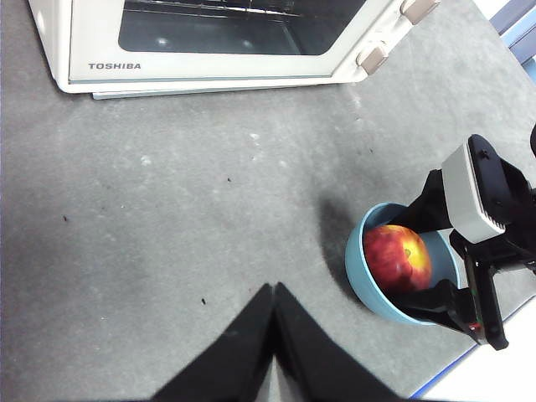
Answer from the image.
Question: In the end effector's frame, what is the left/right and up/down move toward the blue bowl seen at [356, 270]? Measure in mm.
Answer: You'd move 74 millimetres right and 110 millimetres down.

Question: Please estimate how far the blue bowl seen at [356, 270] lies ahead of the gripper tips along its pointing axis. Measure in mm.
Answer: The blue bowl seen at [356, 270]: 199 millimetres.

